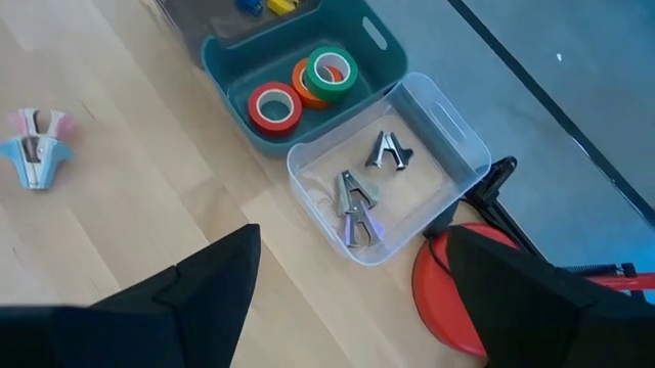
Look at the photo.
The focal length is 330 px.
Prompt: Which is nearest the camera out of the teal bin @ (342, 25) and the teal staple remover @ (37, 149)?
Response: teal staple remover

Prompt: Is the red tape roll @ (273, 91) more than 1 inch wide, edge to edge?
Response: Yes

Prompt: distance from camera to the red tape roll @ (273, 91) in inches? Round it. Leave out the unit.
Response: 15

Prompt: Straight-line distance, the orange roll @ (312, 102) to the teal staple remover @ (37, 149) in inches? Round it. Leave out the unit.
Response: 12

